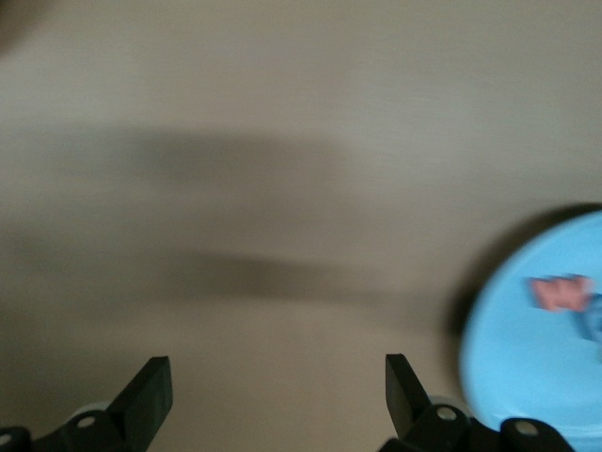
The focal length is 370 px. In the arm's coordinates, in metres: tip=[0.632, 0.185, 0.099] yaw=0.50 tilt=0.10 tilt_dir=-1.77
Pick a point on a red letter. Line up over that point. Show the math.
Red letter: at (560, 294)
Going straight down, the gripper lands at: (296, 282)
Error right in the picture ≈ 0.183 m
Error up in the picture ≈ -0.004 m
Picture right, in the arm's axes = (cos(yaw), sin(yaw)) = (cos(0.50), sin(0.50)) = (0.878, 0.479)
Picture up, in the arm's axes = (-sin(yaw), cos(yaw)) = (-0.479, 0.878)
Move = error right × picture right + error up × picture up = 0.183 × (0.878, 0.479) + (-0.004) × (-0.479, 0.878) = (0.163, 0.084) m
Goal = tip + move = (0.632, 0.185) + (0.163, 0.084) = (0.795, 0.269) m
Length of the move = √(0.163² + 0.084²) = 0.183 m
Lined up already (within 0.02 m)? 0.183 ≥ 0.02, so no
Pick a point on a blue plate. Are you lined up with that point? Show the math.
Blue plate: at (527, 376)
Going straight down, the gripper lands at: (296, 282)
Error right in the picture ≈ 0.171 m
Error up in the picture ≈ -0.072 m
Picture right, in the arm's axes = (cos(yaw), sin(yaw)) = (cos(0.50), sin(0.50)) = (0.878, 0.479)
Picture up, in the arm's axes = (-sin(yaw), cos(yaw)) = (-0.479, 0.878)
Move = error right × picture right + error up × picture up = 0.171 × (0.878, 0.479) + (-0.072) × (-0.479, 0.878) = (0.185, 0.019) m
Goal = tip + move = (0.632, 0.185) + (0.185, 0.019) = (0.817, 0.204) m
Length of the move = √(0.185² + 0.019²) = 0.186 m
Lined up (within 0.02 m)? 0.186 ≥ 0.02, so no
